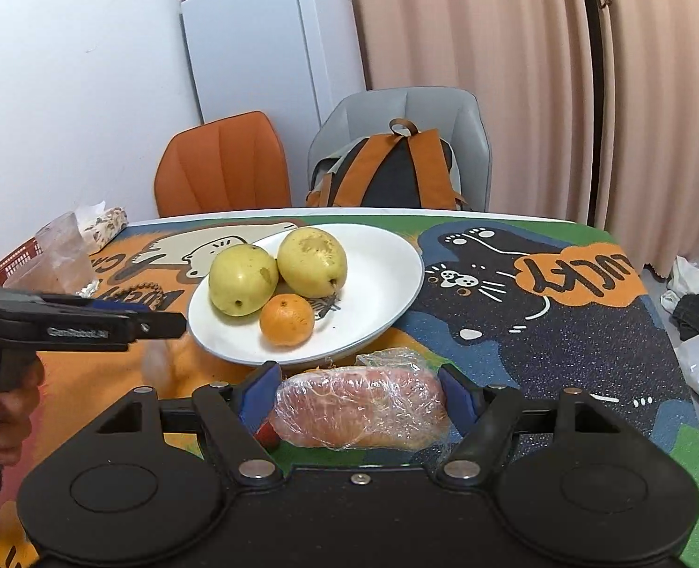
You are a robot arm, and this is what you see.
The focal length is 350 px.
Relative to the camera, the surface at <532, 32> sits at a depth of 96.5 cm.
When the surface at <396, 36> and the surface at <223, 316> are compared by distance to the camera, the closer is the surface at <223, 316>.
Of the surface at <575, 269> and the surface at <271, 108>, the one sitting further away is the surface at <271, 108>.
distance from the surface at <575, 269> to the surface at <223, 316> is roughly 34.9 cm
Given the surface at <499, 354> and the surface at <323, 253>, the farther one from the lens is the surface at <323, 253>.
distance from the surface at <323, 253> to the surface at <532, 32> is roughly 139.1 cm
